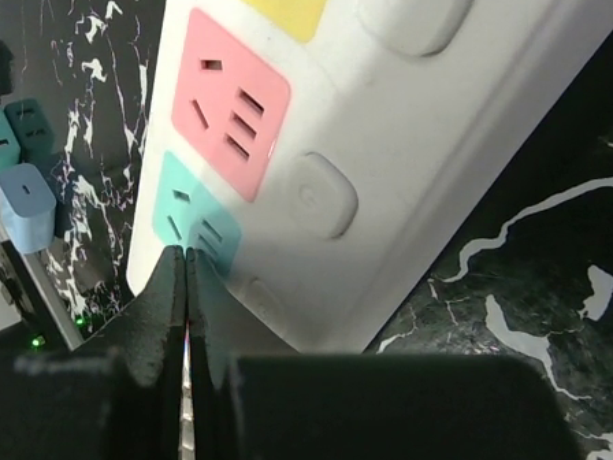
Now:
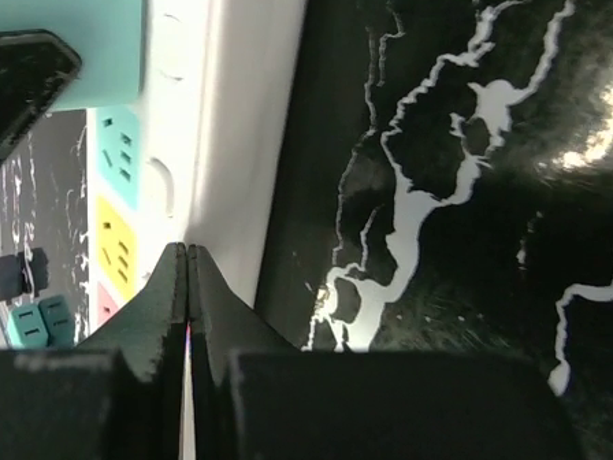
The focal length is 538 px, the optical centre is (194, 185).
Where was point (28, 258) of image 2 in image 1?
out of view
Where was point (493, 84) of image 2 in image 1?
out of view
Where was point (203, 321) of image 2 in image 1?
on the gripper
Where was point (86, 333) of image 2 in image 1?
[89, 137]
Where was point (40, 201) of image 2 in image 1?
out of view
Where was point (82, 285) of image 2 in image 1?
[87, 66]
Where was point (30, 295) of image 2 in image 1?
out of view
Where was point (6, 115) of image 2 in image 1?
out of view
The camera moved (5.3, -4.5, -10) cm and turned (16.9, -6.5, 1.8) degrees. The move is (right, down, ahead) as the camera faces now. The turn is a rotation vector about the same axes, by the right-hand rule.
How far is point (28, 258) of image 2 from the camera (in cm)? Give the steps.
In image 1: out of view, so can't triangulate
Depth by eye ≈ 48.5 cm
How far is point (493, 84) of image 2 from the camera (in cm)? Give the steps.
In image 1: out of view, so can't triangulate
Depth by eye ≈ 9.9 cm
